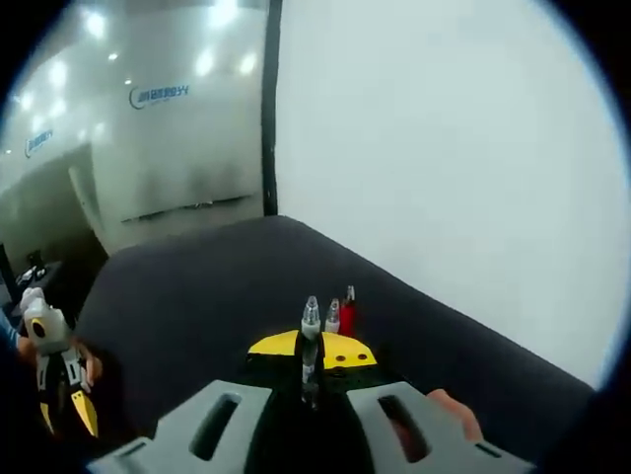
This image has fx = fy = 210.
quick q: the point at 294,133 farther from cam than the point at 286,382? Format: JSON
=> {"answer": true}
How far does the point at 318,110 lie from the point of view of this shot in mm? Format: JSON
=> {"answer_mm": 496}
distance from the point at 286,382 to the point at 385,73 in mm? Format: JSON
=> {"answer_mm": 472}
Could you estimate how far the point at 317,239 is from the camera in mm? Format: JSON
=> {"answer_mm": 593}
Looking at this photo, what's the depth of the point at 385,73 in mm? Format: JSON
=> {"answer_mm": 303}
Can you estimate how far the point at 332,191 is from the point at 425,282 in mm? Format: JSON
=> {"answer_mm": 321}
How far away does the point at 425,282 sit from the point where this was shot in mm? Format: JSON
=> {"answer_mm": 359}
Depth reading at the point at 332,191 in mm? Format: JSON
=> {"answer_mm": 536}
